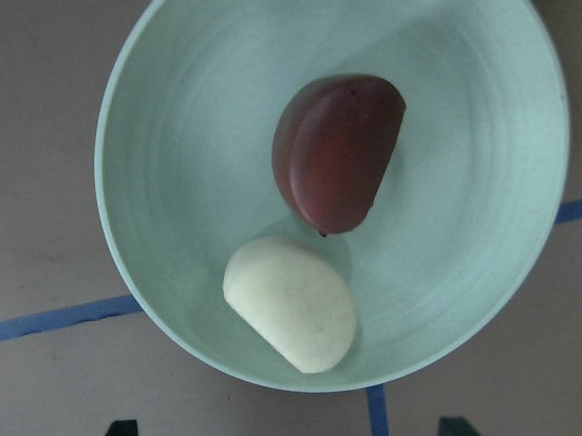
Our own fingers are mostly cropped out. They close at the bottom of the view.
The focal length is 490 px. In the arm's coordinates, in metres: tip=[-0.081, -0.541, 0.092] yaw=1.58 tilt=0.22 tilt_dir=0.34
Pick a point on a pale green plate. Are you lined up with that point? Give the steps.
Pale green plate: pixel (182, 158)
Where the gripper would land: (266, 352)
Error right in the image ≈ -0.033 m
Error up in the image ≈ 0.079 m
Image right, in the arm's axes = (cos(yaw), sin(yaw)) = (cos(1.58), sin(1.58)) = (-0.009, 1.000)
Image up, in the arm's axes = (-sin(yaw), cos(yaw)) = (-1.000, -0.009)
Move = error right · image right + error up · image up = -0.033 · (-0.009, 1.000) + 0.079 · (-1.000, -0.009) = (-0.079, -0.034) m
New position = tip + move = (-0.081, -0.541) + (-0.079, -0.034) = (-0.160, -0.575) m
Length of the move = √((-0.079)² + (-0.034)²) = 0.086 m
Lined up (within 0.02 m)? 0.086 ≥ 0.02, so no
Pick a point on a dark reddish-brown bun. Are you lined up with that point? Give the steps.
Dark reddish-brown bun: pixel (334, 151)
Where the gripper would land: (266, 352)
Error right in the image ≈ 0.025 m
Error up in the image ≈ 0.085 m
Image right, in the arm's axes = (cos(yaw), sin(yaw)) = (cos(1.58), sin(1.58)) = (-0.009, 1.000)
Image up, in the arm's axes = (-sin(yaw), cos(yaw)) = (-1.000, -0.009)
Move = error right · image right + error up · image up = 0.025 · (-0.009, 1.000) + 0.085 · (-1.000, -0.009) = (-0.085, 0.024) m
New position = tip + move = (-0.081, -0.541) + (-0.085, 0.024) = (-0.166, -0.517) m
Length of the move = √((-0.085)² + 0.024²) = 0.088 m
Lined up (within 0.02 m)? 0.088 ≥ 0.02, so no
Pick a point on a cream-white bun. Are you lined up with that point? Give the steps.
Cream-white bun: pixel (292, 302)
Where the gripper would land: (266, 352)
Error right in the image ≈ 0.010 m
Error up in the image ≈ 0.024 m
Image right, in the arm's axes = (cos(yaw), sin(yaw)) = (cos(1.58), sin(1.58)) = (-0.009, 1.000)
Image up, in the arm's axes = (-sin(yaw), cos(yaw)) = (-1.000, -0.009)
Move = error right · image right + error up · image up = 0.010 · (-0.009, 1.000) + 0.024 · (-1.000, -0.009) = (-0.024, 0.010) m
New position = tip + move = (-0.081, -0.541) + (-0.024, 0.010) = (-0.105, -0.531) m
Length of the move = √((-0.024)² + 0.010²) = 0.026 m
Lined up (within 0.02 m)? 0.026 ≥ 0.02, so no
